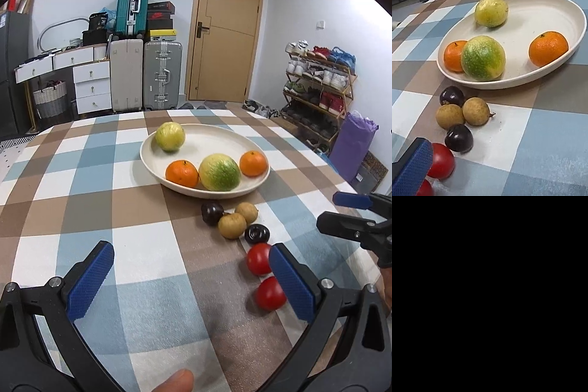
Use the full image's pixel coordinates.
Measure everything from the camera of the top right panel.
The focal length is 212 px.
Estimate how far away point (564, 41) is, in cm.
22.4
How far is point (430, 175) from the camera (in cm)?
16.2
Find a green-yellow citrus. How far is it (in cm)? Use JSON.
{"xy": [483, 58], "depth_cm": 22.0}
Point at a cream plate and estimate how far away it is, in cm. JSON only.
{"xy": [545, 10], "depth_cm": 33.5}
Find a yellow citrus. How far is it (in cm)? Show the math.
Location: (491, 11)
Opposite edges: (474, 12), (508, 12)
Size in the image = 508 - 474 = 34 px
Real size ≈ 5.4 cm
Depth = focal length · real size / size in the image = 212 · 5.4 / 34 = 33.7 cm
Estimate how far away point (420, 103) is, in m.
0.263
